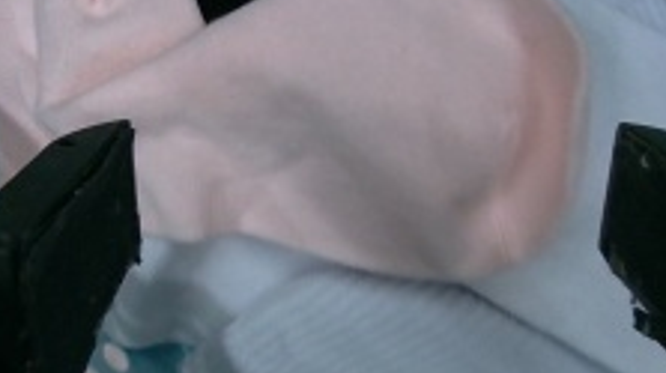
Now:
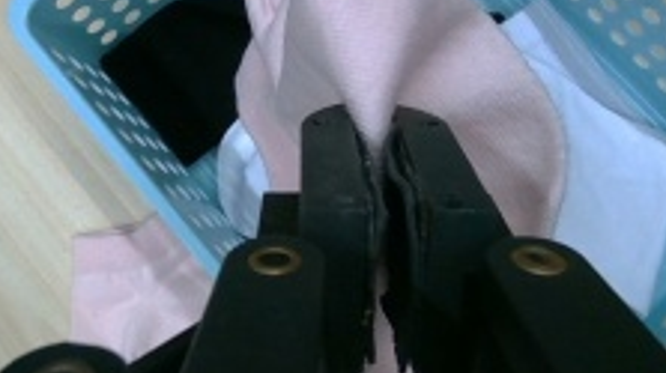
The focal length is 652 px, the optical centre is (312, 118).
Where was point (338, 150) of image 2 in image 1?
on the gripper
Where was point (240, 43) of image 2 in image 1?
out of view
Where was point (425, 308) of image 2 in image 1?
on the gripper
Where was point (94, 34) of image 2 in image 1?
out of view
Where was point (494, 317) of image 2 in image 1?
on the gripper
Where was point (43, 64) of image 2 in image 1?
out of view
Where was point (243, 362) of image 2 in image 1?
on the gripper
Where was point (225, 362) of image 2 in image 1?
on the gripper
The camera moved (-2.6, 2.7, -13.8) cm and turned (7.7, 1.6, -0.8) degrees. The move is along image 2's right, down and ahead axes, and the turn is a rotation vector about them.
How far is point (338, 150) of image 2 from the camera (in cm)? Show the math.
Same point in image 1: it moves with the camera, so can't triangulate
Depth by eye ≈ 9.3 cm
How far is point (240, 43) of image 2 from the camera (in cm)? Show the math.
Same point in image 1: out of view, so can't triangulate
Depth by eye ≈ 32.2 cm
